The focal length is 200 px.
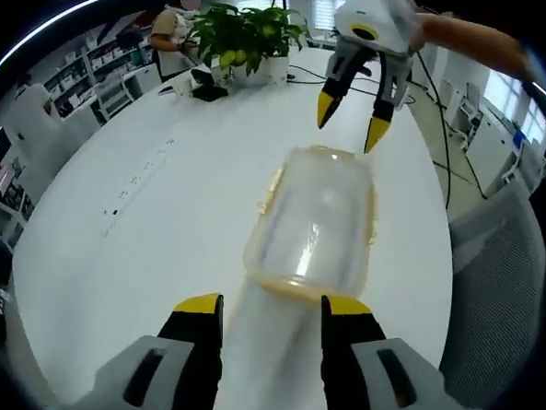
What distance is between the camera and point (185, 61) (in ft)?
2.916

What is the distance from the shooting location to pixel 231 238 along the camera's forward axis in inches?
9.73

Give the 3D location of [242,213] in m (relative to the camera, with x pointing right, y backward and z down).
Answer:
(-0.042, -0.270, 0.012)

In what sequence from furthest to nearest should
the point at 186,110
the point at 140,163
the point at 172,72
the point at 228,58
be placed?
the point at 172,72 > the point at 186,110 > the point at 228,58 > the point at 140,163

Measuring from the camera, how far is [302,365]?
152mm

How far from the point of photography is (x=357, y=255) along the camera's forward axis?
0.742 feet

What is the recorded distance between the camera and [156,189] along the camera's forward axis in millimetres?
305

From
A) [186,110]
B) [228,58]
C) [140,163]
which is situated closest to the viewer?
[140,163]

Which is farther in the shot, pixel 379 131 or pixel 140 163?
pixel 140 163

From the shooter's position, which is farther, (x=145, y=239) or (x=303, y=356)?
(x=145, y=239)

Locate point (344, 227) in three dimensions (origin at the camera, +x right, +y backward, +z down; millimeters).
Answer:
(98, -252, 30)

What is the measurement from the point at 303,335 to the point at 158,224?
0.824 feet

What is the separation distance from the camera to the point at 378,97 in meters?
0.169

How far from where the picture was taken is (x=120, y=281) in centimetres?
20.3

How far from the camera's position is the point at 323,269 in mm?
219

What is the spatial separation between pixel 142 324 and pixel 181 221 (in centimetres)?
16.2

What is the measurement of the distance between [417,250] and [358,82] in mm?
720

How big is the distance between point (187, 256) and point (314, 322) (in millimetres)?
175

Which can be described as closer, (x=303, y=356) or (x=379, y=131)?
(x=303, y=356)

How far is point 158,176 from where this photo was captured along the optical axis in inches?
12.79

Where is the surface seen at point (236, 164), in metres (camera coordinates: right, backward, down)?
(-0.064, -0.330, -0.070)

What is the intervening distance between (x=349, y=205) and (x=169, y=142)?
1.316 ft

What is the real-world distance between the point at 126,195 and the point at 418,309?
0.513m
